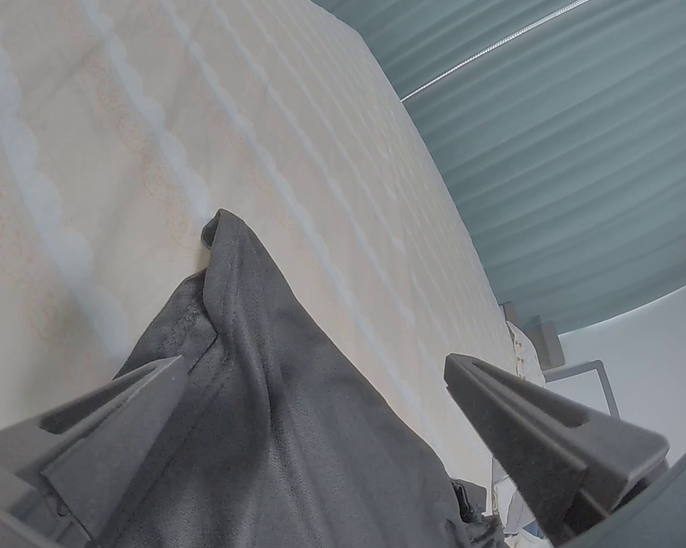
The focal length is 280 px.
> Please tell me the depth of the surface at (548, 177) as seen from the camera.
115.1 cm
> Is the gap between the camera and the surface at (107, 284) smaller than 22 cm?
yes
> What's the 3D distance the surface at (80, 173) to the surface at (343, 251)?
20.5 cm
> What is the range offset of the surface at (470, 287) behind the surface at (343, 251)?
50.6 cm
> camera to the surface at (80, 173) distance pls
8.9 cm
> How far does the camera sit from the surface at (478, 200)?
132.8 cm
